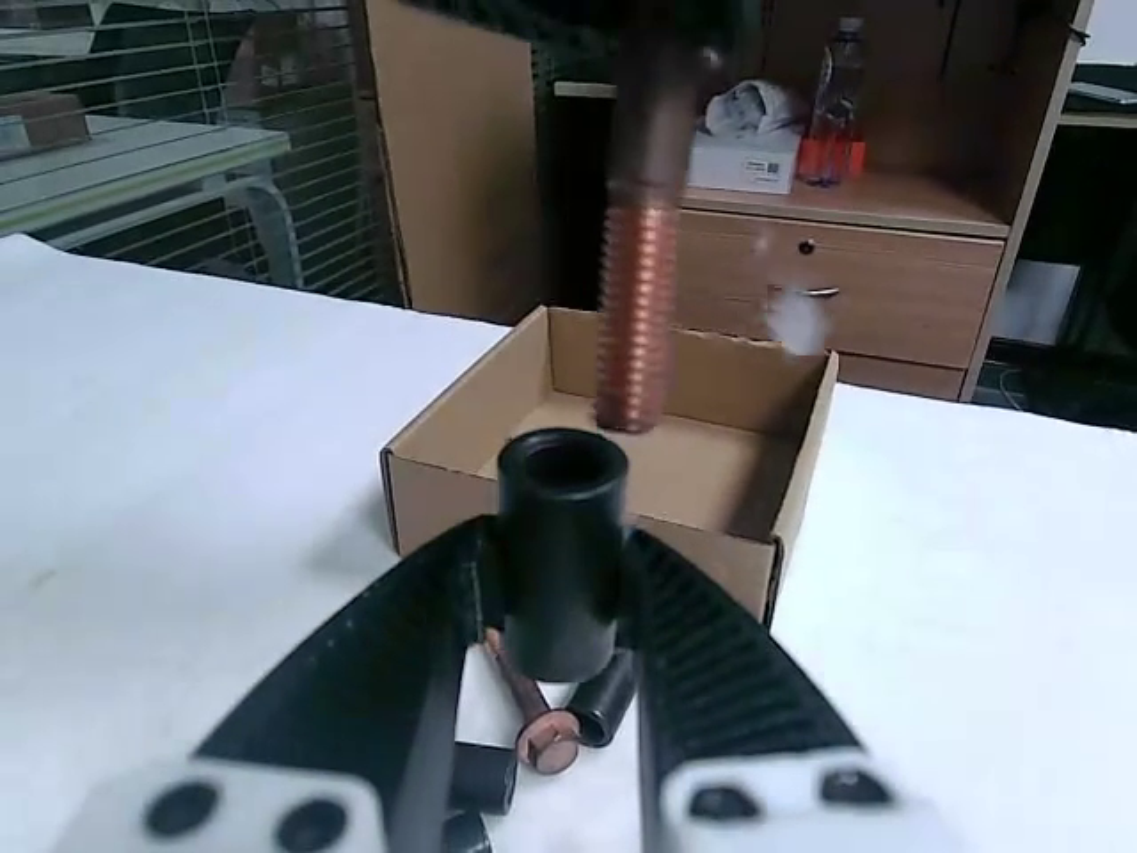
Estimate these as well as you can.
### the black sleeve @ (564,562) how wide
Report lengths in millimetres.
About 20 millimetres across.

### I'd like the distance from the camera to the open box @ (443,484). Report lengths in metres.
Somewhere near 0.30 metres.

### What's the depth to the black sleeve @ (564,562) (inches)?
Approximately 5 inches.

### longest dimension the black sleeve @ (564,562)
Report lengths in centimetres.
Probably 4 centimetres.

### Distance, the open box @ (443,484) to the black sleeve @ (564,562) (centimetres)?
Looks like 19 centimetres.

